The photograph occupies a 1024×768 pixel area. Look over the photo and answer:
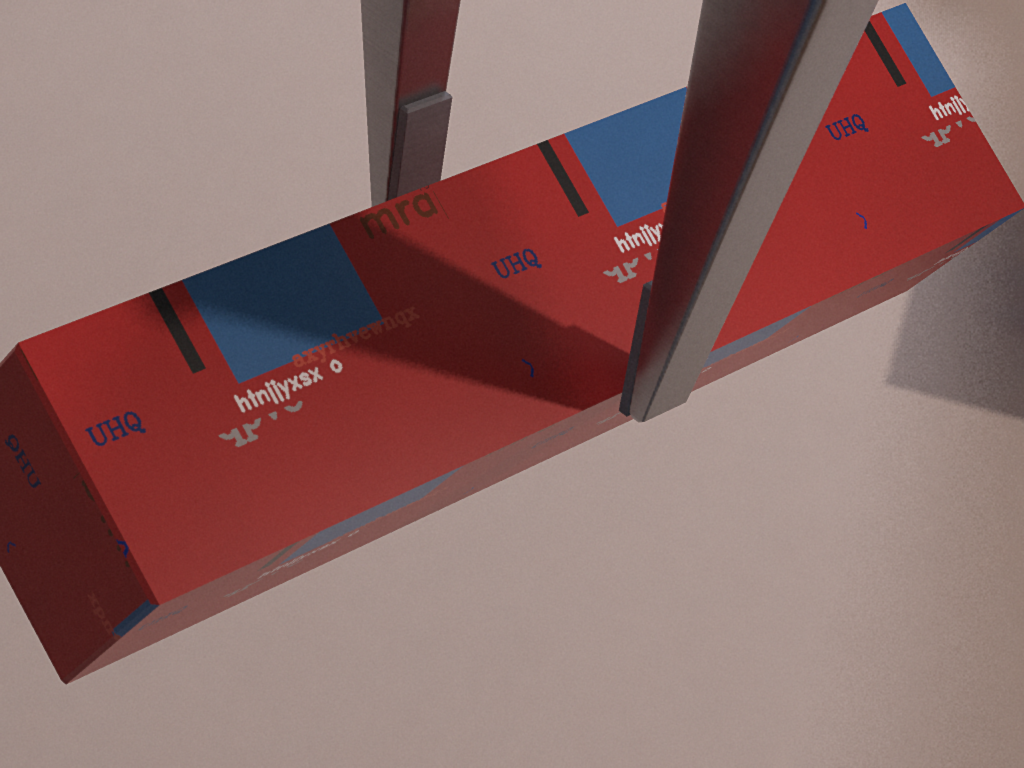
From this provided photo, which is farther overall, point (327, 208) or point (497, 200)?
point (327, 208)

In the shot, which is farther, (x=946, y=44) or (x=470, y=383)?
(x=946, y=44)

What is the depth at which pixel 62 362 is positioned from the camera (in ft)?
1.484

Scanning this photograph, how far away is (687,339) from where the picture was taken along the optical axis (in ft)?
1.596

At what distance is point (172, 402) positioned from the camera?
459mm

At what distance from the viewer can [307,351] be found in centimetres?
47.4

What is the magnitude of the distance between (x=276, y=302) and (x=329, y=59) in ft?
1.194

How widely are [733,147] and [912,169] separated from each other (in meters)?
0.102

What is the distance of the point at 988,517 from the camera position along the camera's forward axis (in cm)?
76.8

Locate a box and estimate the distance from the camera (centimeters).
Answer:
(433,351), 48.5 centimeters

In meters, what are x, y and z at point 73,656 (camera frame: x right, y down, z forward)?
(-0.067, 0.042, 0.468)

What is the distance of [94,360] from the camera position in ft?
1.493

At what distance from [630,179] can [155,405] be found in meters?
0.103

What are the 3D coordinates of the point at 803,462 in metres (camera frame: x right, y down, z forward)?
(0.074, 0.020, 0.776)

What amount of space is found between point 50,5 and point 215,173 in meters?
0.072

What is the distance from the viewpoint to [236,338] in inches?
18.45

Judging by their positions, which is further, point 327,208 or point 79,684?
point 327,208

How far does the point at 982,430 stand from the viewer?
0.779 m
